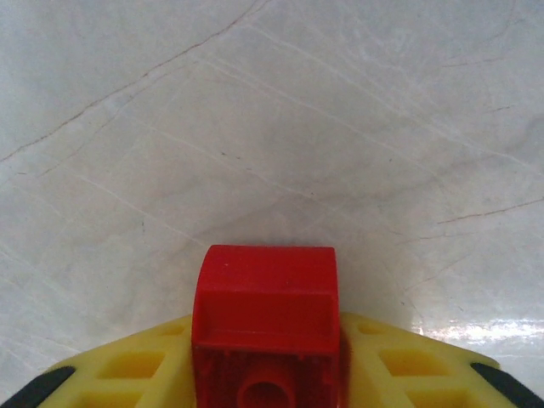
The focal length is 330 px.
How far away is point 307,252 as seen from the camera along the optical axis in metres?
0.084

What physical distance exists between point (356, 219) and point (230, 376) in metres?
0.049

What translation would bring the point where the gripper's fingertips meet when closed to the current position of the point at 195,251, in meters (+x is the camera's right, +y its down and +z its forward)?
(-0.021, -0.022, 0.001)

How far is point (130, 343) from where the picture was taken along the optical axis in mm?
71

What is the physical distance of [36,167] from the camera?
94 millimetres

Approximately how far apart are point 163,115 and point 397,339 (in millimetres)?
78

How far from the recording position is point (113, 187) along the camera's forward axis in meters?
0.093

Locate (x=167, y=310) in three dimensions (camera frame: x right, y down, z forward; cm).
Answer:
(-2.9, 3.1, 9.8)

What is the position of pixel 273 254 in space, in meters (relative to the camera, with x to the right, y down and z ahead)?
(0.002, 0.012, 0.084)

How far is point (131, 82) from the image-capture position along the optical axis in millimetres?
86

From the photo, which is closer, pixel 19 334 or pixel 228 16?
pixel 228 16

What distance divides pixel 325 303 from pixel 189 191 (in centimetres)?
4.6

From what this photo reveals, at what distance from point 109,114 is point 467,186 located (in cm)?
9.3

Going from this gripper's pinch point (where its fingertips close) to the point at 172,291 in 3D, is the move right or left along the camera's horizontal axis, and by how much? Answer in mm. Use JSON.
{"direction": "left", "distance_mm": 28}

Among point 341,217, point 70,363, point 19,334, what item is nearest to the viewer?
point 70,363

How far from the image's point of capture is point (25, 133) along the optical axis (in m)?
0.093

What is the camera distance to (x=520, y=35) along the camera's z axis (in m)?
0.073

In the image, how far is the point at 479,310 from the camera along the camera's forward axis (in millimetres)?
86

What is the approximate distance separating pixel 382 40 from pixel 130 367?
0.301 feet

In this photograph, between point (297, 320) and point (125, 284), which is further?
point (125, 284)

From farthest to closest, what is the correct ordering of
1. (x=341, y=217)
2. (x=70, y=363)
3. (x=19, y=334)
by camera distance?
1. (x=19, y=334)
2. (x=341, y=217)
3. (x=70, y=363)

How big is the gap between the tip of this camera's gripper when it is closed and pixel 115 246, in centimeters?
5.1

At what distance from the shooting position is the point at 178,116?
0.283ft

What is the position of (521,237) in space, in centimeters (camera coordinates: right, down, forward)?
(6.3, 0.8, 8.1)
